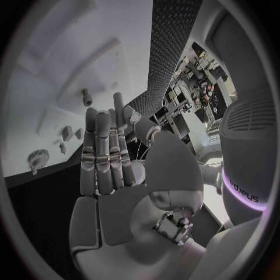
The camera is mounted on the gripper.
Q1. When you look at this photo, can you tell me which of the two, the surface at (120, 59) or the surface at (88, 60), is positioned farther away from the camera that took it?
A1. The surface at (120, 59) sits farther back.

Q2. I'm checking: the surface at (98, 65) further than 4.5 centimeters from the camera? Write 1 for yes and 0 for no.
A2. 1

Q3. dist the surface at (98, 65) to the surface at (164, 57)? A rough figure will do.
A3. Approximately 15 centimeters.

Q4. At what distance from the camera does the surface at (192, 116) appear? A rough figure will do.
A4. It's about 257 centimeters away.

